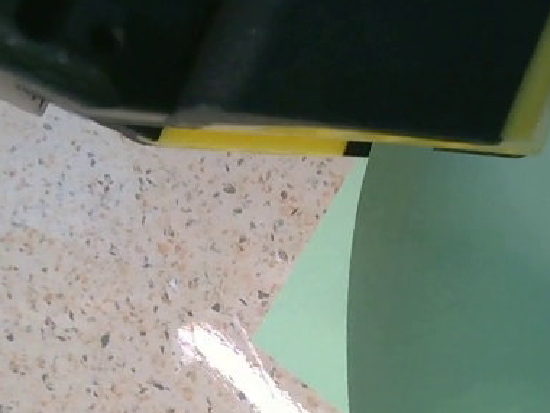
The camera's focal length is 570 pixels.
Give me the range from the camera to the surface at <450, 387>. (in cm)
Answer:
15.1 cm
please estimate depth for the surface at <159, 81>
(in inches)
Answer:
2.3 in
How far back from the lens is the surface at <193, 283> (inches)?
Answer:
7.7 in
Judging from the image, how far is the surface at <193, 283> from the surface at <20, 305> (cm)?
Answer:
8.1 cm
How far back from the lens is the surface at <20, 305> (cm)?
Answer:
23.3 cm
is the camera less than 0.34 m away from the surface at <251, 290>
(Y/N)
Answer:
Y
